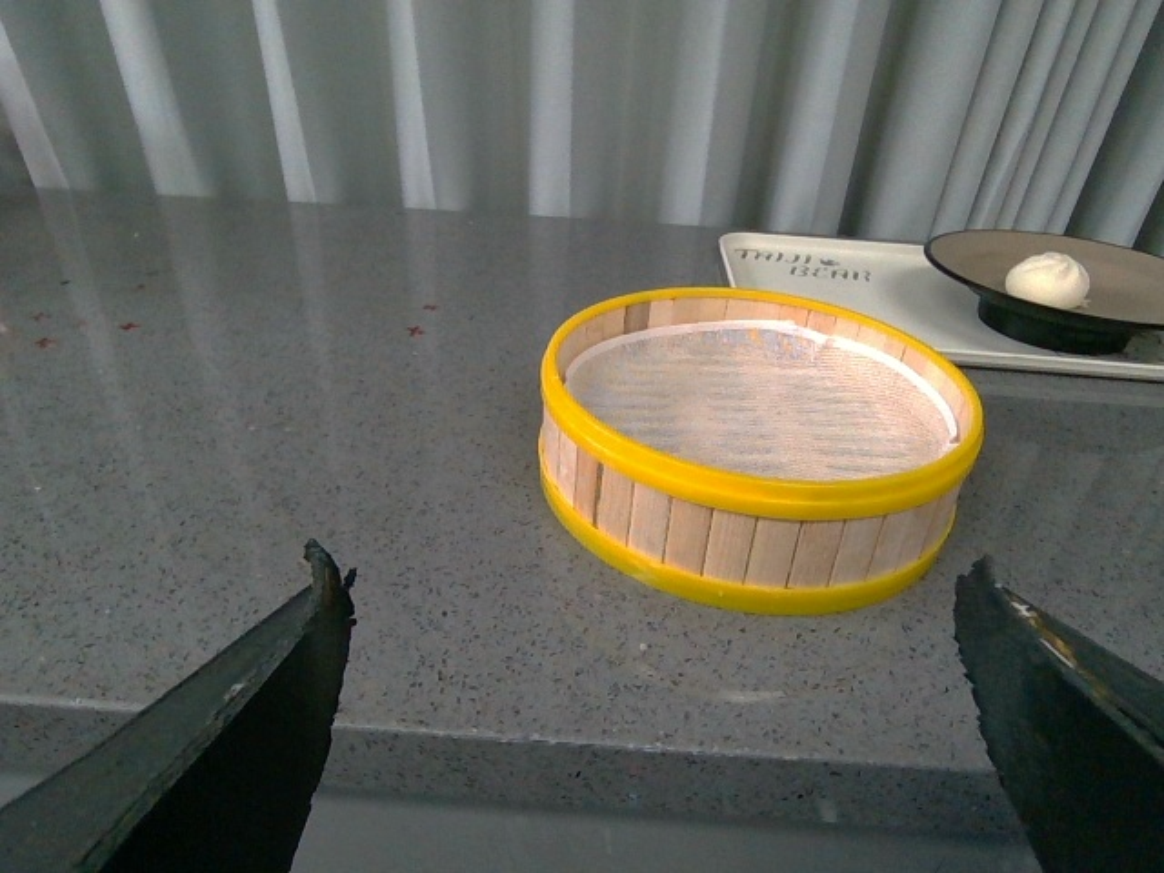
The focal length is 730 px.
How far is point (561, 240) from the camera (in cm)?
76.3
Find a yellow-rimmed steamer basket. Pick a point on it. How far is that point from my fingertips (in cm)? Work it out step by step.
Where the fingertips would meet: pixel (644, 600), depth ≈ 10.2 cm
Yellow-rimmed steamer basket: pixel (713, 535), depth ≈ 30.2 cm
Forward = object depth - fingertip depth = 30.2 - 10.2 = 20.0 cm
Right of the fingertips ≈ 4.6 cm
Down from the fingertips ≈ 1.5 cm
Distance = sqrt(forward^2 + right^2 + down^2) = sqrt(20.0^2 + 4.6^2 + 1.5^2) = 20.6 cm
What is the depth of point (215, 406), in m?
0.444
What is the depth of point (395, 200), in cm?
84.9
